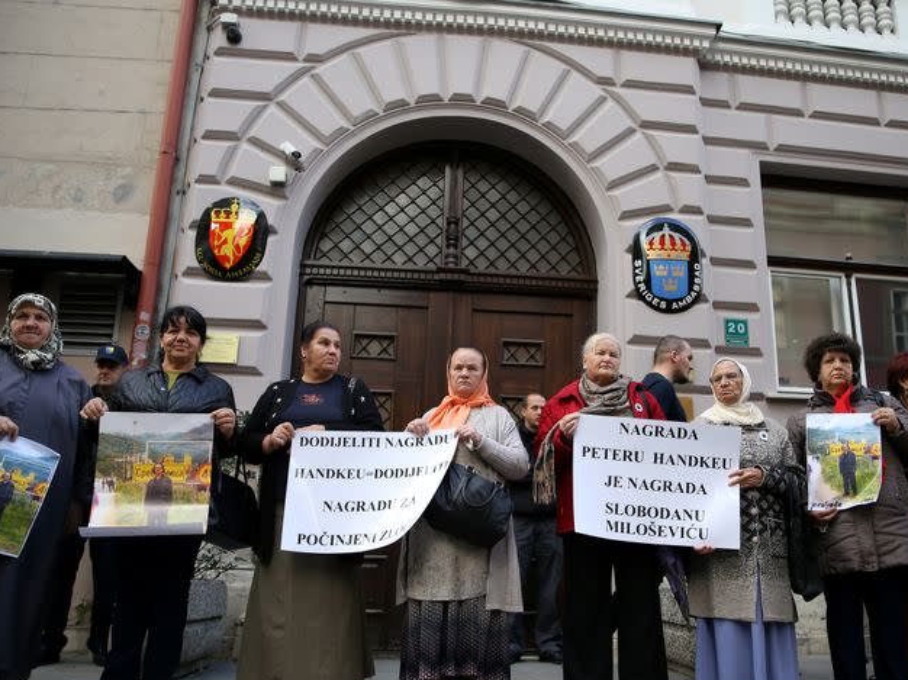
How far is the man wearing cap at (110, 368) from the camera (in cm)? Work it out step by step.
Edge pixels: (112, 343), (108, 398)
Physical span ≈ 38.2 cm
Apparent span = sqrt((112 - 108)^2 + (398 - 343)^2) = 55 px
Focal length ≈ 740 px
Distance from the camera = focal length * physical span / apparent span = 740 * 38.2 / 55 = 514.0 cm
